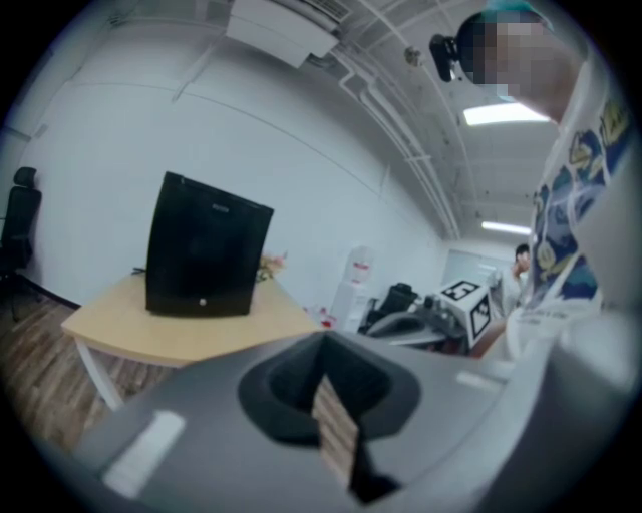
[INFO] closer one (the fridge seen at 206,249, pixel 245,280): the fridge seen at 206,249
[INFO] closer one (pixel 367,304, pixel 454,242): pixel 367,304
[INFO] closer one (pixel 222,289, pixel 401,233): pixel 222,289
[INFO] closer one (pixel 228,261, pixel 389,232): pixel 228,261
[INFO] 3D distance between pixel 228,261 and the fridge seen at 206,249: 0.09 m
